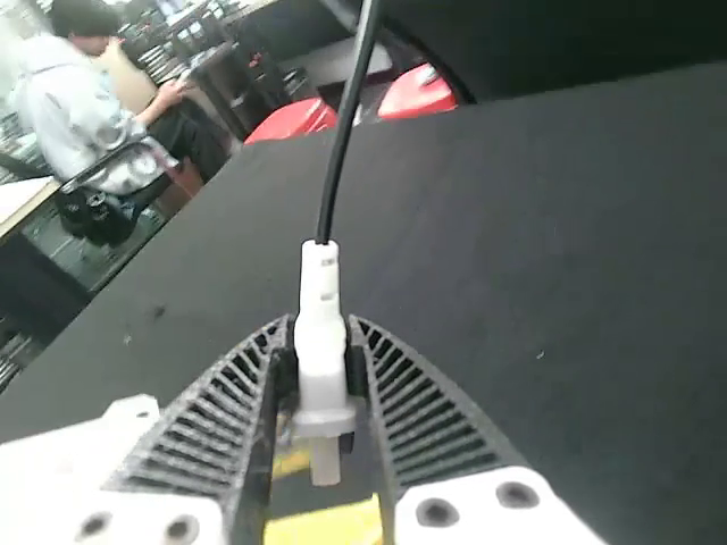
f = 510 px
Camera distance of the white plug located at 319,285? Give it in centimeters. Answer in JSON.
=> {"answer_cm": 12.9}
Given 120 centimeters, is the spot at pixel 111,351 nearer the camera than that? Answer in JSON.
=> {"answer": true}
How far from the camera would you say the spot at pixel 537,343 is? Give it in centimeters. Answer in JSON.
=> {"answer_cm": 27.5}
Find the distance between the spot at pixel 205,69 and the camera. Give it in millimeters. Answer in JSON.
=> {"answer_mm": 2225}
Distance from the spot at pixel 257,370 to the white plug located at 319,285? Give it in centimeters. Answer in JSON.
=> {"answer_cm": 2.8}
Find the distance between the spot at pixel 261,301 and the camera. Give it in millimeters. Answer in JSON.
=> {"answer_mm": 454}
